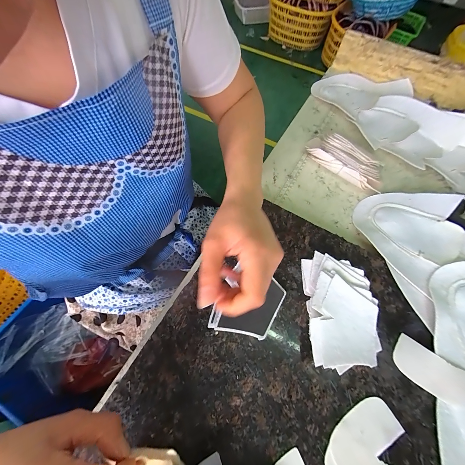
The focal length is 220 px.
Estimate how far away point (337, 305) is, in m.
0.272
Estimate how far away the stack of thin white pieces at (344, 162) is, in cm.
42.0
